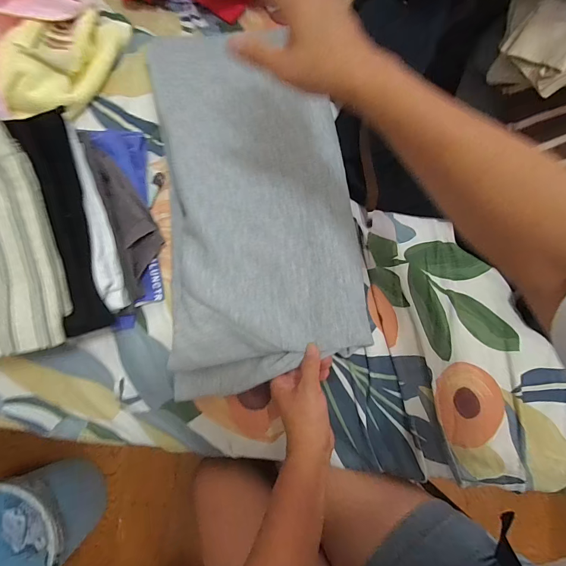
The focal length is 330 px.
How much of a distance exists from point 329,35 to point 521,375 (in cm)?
45.7

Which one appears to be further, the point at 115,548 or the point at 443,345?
the point at 115,548

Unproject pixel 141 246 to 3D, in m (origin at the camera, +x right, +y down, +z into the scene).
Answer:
(-0.179, -0.046, 0.422)

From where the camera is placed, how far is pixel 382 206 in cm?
49.5

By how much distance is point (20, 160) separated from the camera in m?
0.343

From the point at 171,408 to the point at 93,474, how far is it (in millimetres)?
663

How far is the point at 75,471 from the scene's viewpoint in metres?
0.855

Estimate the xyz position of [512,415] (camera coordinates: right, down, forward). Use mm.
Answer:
(304, 176, 443)

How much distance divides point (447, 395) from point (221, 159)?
0.439 m

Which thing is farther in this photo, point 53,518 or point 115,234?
point 53,518

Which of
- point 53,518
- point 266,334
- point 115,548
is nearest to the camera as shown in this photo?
point 266,334

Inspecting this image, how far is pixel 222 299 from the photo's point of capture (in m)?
0.395

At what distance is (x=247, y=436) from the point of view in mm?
440

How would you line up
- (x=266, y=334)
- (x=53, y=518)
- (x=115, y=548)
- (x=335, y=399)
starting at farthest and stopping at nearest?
(x=115, y=548) → (x=53, y=518) → (x=335, y=399) → (x=266, y=334)

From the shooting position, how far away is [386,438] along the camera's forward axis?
17.40 inches

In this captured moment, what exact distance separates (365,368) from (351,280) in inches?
4.78

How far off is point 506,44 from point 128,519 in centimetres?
121.0

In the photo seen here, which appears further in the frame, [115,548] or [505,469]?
[115,548]

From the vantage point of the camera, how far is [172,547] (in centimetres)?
86.3

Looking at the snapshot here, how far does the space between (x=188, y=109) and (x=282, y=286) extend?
28.6cm

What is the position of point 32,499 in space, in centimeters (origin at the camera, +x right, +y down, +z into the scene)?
(-47.8, 41.2, 63.6)

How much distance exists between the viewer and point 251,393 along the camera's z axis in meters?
0.430

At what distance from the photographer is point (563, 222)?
0.211m
